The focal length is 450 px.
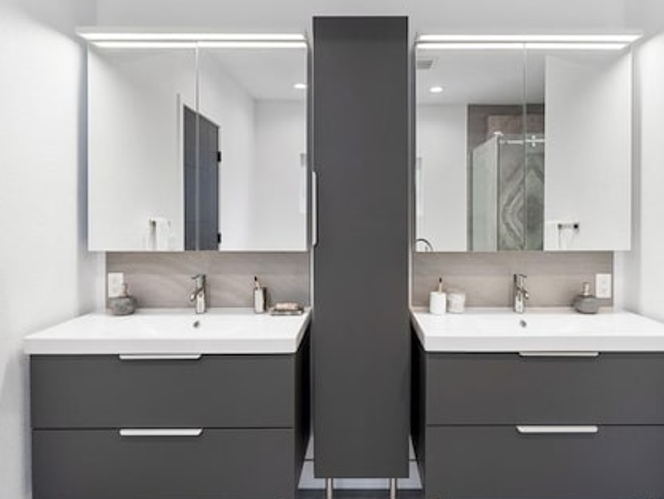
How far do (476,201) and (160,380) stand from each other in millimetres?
1494

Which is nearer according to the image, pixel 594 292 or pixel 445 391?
pixel 445 391

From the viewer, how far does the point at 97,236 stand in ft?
6.98

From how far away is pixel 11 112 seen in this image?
172cm

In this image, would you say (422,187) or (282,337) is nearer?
(282,337)

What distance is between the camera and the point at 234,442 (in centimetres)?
175

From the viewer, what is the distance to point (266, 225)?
82.8 inches

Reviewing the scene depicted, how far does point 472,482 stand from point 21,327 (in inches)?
70.4

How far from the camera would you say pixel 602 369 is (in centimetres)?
165

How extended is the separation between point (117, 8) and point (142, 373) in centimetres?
170

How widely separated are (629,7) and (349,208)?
65.4 inches

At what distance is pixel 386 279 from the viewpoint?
1873 millimetres

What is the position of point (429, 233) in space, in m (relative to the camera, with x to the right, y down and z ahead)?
(0.46, -0.08, 2.07)

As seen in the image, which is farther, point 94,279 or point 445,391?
point 94,279

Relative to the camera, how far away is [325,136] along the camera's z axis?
1.84 metres

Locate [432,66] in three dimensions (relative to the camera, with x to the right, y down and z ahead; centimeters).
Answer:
(46, -84, 198)

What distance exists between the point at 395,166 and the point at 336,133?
278 mm

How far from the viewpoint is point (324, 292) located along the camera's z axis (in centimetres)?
190

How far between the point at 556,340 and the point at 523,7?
1553 millimetres

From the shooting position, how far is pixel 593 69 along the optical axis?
194cm

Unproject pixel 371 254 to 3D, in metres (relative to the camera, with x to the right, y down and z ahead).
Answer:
(0.17, 0.02, 1.87)
